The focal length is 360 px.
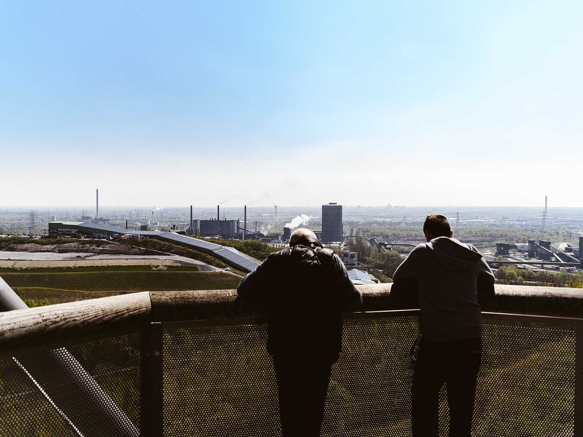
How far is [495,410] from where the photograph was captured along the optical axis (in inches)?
99.9

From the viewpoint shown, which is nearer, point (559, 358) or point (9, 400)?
point (9, 400)

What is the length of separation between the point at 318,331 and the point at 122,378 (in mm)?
1123

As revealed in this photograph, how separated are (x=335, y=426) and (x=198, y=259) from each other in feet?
88.1

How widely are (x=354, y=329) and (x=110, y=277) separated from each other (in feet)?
70.6

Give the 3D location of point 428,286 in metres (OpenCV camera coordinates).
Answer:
(0.89, 0.44, 2.34)

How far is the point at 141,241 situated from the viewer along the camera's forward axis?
32703 millimetres

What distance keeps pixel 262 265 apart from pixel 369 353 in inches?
39.6

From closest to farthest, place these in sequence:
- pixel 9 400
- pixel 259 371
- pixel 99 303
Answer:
pixel 9 400 → pixel 99 303 → pixel 259 371

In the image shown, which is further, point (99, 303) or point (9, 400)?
point (99, 303)

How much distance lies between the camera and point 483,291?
247cm

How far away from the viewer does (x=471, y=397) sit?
2307 mm

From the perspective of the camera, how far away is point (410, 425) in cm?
256

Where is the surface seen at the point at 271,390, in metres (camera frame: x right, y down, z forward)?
(-0.13, 1.12, 2.36)

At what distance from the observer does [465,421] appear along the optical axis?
2316mm

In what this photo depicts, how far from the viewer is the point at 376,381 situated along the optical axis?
2.49 m

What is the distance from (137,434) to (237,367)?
2.20 ft

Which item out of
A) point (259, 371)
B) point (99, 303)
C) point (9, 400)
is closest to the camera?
point (9, 400)

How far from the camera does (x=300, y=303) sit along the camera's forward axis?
2.08m

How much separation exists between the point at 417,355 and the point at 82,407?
1.99 m

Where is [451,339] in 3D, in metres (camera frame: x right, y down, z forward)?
(1.00, 0.76, 2.27)

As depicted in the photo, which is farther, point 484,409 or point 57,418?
point 484,409

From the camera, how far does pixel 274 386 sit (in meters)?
2.36
